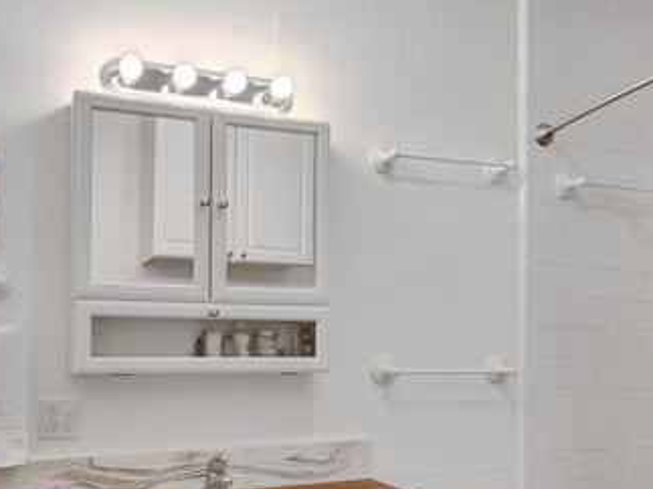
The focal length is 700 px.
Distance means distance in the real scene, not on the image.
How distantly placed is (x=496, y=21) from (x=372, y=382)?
137 cm

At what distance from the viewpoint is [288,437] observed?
7.08 feet

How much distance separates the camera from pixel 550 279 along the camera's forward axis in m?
2.69

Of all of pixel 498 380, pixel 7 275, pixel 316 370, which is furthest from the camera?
pixel 498 380

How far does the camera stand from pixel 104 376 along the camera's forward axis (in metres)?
1.91

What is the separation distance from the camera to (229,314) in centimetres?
200

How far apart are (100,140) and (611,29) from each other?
203cm

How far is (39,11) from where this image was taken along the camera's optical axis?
76.9 inches

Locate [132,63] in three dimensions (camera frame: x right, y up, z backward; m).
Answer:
(-0.55, 0.50, -1.96)

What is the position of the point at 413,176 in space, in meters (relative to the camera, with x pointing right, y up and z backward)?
(0.27, 0.22, -2.48)

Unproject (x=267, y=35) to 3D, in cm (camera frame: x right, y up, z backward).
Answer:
(-20, 65, -230)

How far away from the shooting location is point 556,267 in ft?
8.90

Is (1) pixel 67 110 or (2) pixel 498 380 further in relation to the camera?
(2) pixel 498 380

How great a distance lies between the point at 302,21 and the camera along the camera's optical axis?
2.36m

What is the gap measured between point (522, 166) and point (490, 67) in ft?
1.20

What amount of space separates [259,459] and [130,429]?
1.35 feet

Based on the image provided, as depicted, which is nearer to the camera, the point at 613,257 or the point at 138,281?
the point at 138,281

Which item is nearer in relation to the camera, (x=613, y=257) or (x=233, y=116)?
(x=233, y=116)

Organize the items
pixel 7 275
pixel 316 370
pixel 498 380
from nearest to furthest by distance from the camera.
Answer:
pixel 7 275 → pixel 316 370 → pixel 498 380

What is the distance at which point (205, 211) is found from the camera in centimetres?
200

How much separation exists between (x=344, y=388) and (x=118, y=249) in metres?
0.87

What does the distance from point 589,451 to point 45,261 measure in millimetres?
2043

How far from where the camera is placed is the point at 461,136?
2.61 meters
